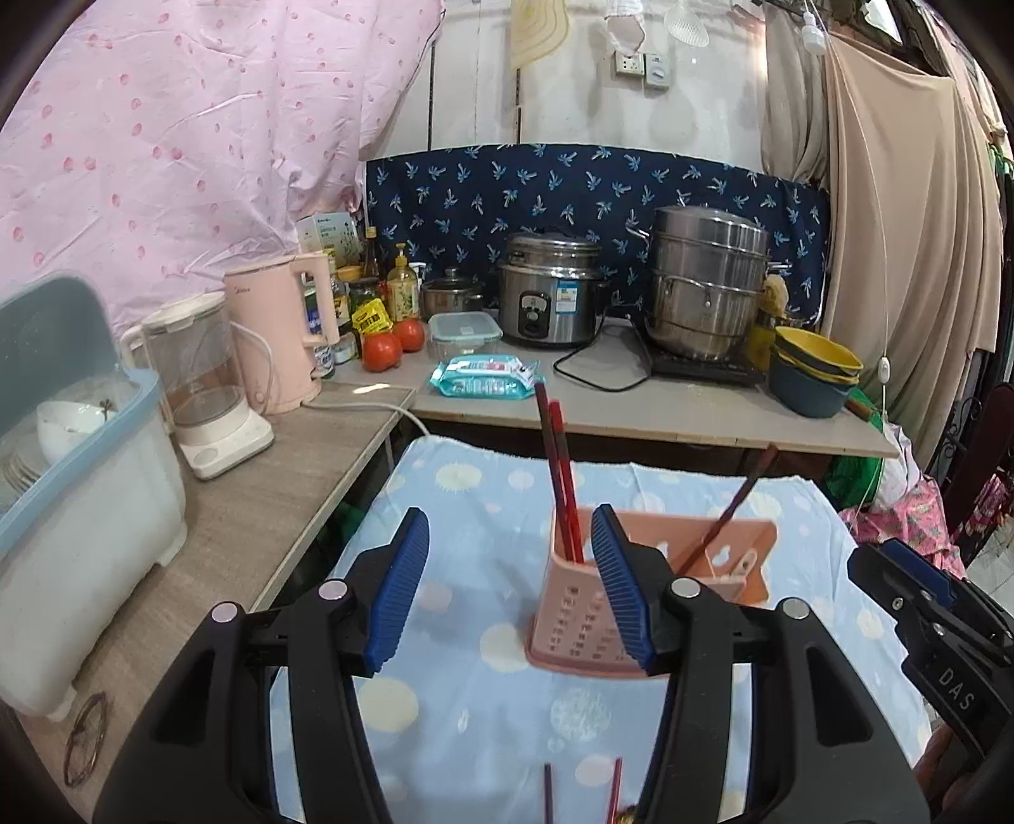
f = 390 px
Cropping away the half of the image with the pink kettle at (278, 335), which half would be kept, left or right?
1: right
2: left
1
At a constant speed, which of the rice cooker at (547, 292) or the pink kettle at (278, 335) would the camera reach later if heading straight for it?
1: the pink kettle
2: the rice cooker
2
